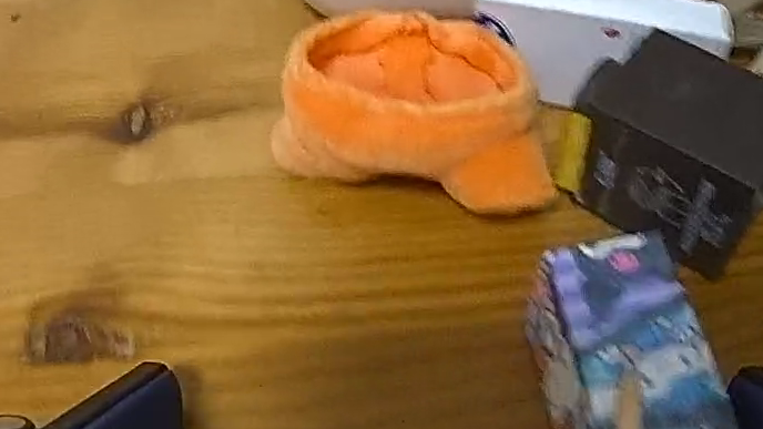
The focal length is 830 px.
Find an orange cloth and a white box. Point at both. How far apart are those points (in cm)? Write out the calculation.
Orange cloth: pixel (417, 109), depth ≈ 16.6 cm
White box: pixel (589, 14), depth ≈ 18.3 cm
Gap across the image ≈ 4.4 cm
Depth gap = 18.3 − 16.6 = 1.7 cm
Total distance = √(gap across the image² + depth gap²) = √(4.4² + 1.7²) = 4.7 cm
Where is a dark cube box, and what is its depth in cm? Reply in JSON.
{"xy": [689, 147], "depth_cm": 15.6}
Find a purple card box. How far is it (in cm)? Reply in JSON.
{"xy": [633, 386], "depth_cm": 13.1}
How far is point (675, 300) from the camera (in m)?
0.14
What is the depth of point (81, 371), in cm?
15.4
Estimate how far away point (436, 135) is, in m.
0.17
